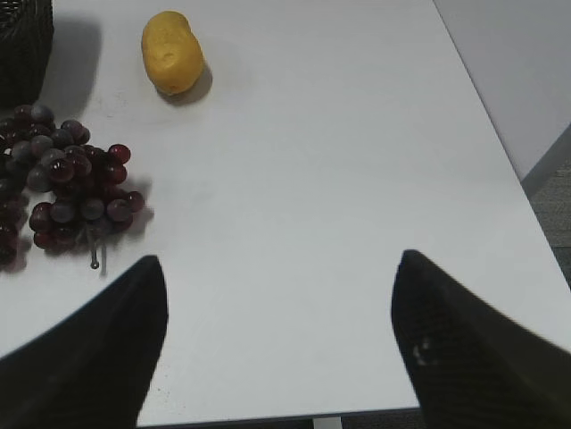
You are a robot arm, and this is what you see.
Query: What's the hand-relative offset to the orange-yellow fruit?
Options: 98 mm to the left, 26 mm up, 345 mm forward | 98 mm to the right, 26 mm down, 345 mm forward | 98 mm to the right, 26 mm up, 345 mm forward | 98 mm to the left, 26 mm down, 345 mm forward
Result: 98 mm to the left, 26 mm up, 345 mm forward
